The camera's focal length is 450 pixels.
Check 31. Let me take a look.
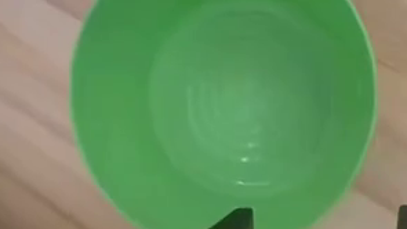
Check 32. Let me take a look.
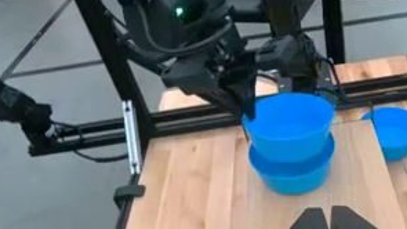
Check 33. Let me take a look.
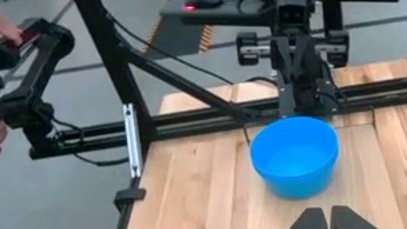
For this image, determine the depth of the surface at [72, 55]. Around 3.532 meters
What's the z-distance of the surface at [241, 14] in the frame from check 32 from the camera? Around 1.313 meters
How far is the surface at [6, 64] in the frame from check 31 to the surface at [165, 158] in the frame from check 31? Around 0.104 meters
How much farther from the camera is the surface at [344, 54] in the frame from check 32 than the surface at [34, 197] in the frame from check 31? 1.064 meters
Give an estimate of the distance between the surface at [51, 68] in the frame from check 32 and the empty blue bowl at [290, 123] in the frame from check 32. Around 3.007 meters
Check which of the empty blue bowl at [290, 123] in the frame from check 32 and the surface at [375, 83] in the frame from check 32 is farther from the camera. The surface at [375, 83] in the frame from check 32
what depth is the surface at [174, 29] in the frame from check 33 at Around 3.447 meters
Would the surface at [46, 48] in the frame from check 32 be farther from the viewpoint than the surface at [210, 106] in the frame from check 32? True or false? True
